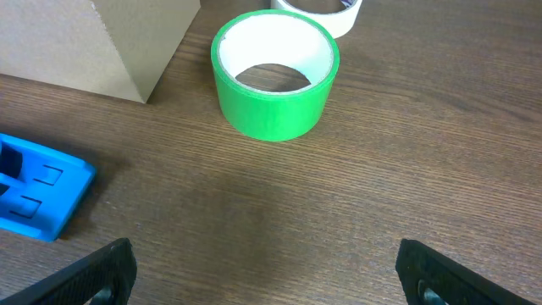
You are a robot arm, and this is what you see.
In the end effector's own frame, reaching the green tape roll @ (274, 75) takes a move of 0.004 m right, 0.031 m up and 0.180 m forward.
Relative to the end effector, the flat blue plastic case @ (34, 195) falls on the left.
In the gripper's forward direction, the gap from the tips to the flat blue plastic case @ (34, 195) measures 0.075 m.
